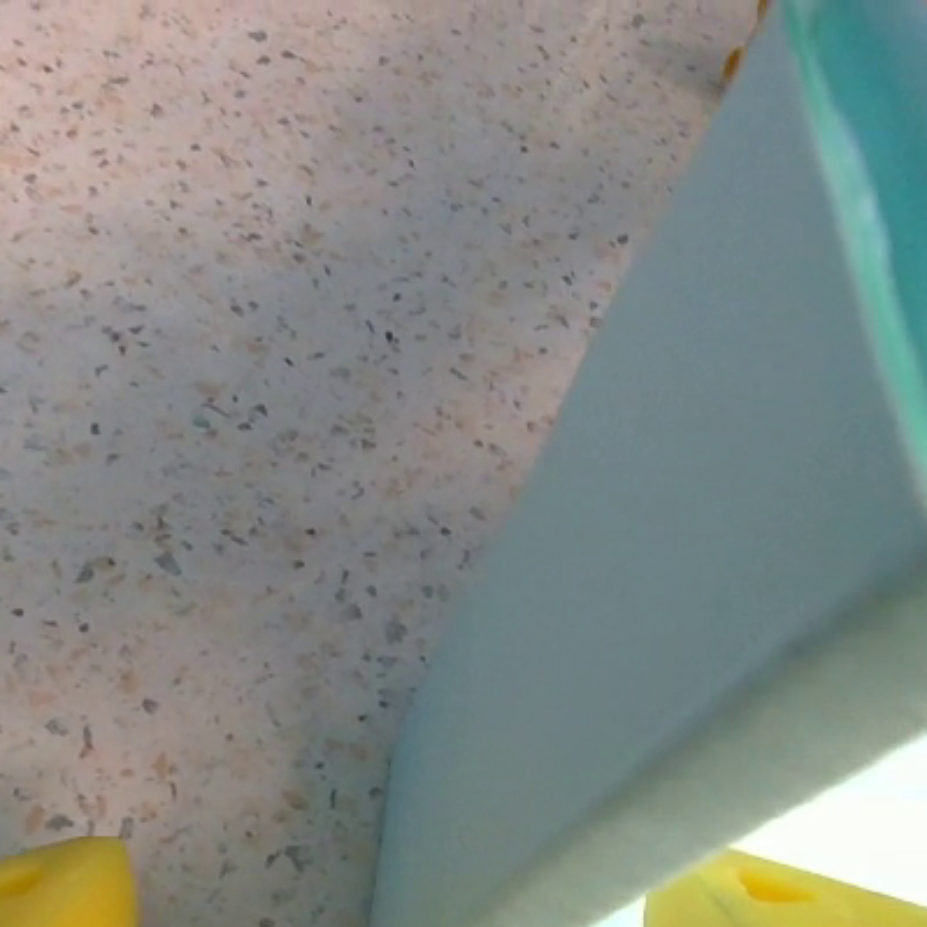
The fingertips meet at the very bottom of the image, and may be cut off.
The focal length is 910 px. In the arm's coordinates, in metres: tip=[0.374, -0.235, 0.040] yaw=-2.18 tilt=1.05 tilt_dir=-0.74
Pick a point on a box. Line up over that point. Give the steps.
Box: pixel (679, 581)
Going straight down, the gripper lands at: (388, 888)
Error right in the picture ≈ 0.006 m
Error up in the picture ≈ 0.007 m
Picture right, in the arm's axes = (cos(yaw), sin(yaw)) = (cos(-2.18), sin(-2.18)) = (-0.572, -0.820)
Picture up, in the arm's axes = (-sin(yaw), cos(yaw)) = (0.820, -0.572)
Move = error right × picture right + error up × picture up = 0.006 × (-0.572, -0.820) + 0.007 × (0.820, -0.572) = (0.002, -0.009) m
Goal = tip + move = (0.374, -0.235) + (0.002, -0.009) = (0.376, -0.244) m
Distance to move = √(0.002² + (-0.009)²) = 0.009 m
Lined up to begin with (within 0.02 m)? 0.009 < 0.02, so yes
